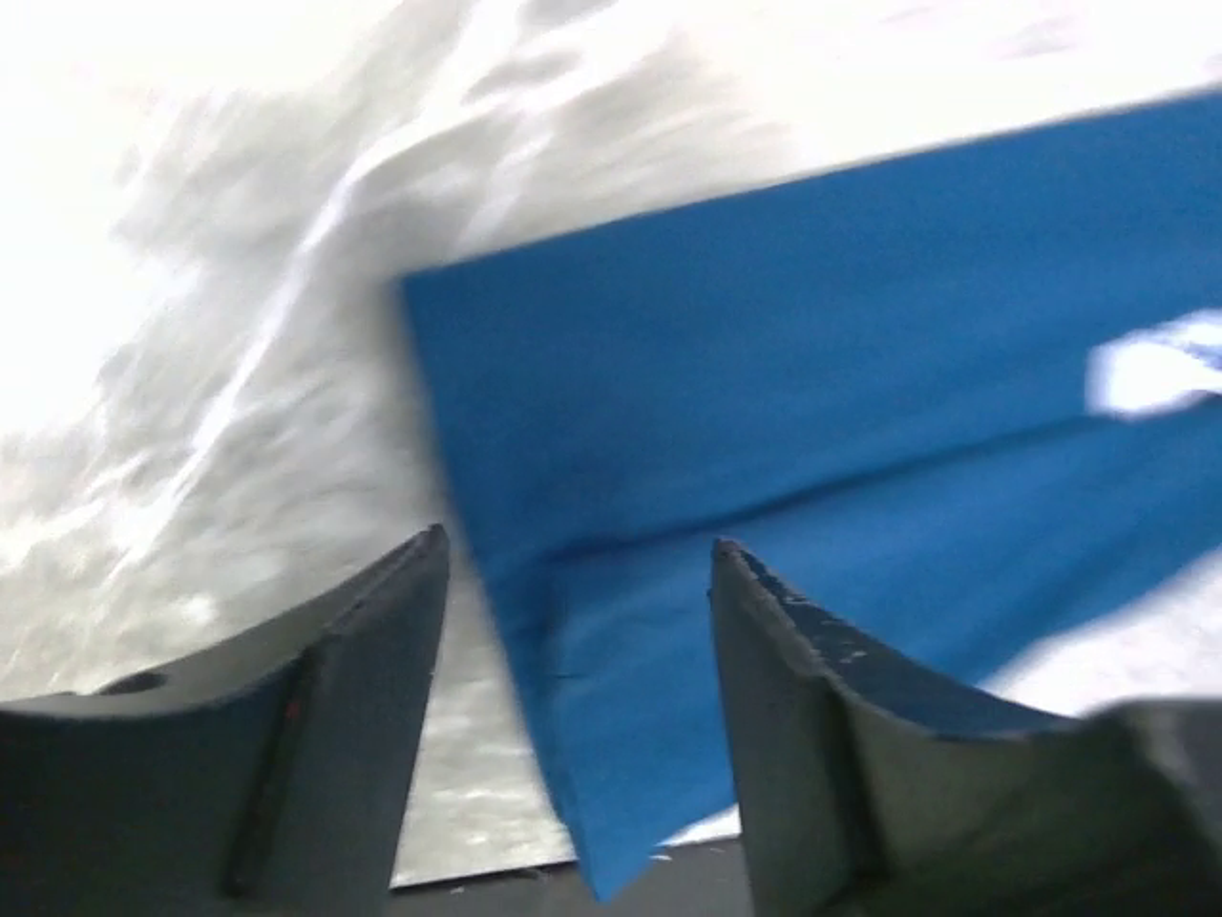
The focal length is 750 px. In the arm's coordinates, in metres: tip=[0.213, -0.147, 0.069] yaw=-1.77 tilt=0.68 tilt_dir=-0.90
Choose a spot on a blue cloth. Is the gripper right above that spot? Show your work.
Blue cloth: pixel (825, 371)
Spot straight below the gripper: (488, 458)
Offset right in the picture ≈ 0.104 m
Offset up in the picture ≈ 0.014 m
Picture right, in the arm's axes = (cos(yaw), sin(yaw)) = (cos(-1.77), sin(-1.77)) = (-0.198, -0.980)
Picture up, in the arm's axes = (-sin(yaw), cos(yaw)) = (0.980, -0.198)
Move = offset right · picture right + offset up · picture up = 0.104 · (-0.198, -0.980) + 0.014 · (0.980, -0.198) = (-0.007, -0.105) m
New position = tip + move = (0.213, -0.147) + (-0.007, -0.105) = (0.206, -0.252) m
Length of the move = √((-0.007)² + (-0.105)²) = 0.105 m
Lined up (within 0.02 m)? 0.105 ≥ 0.02, so no
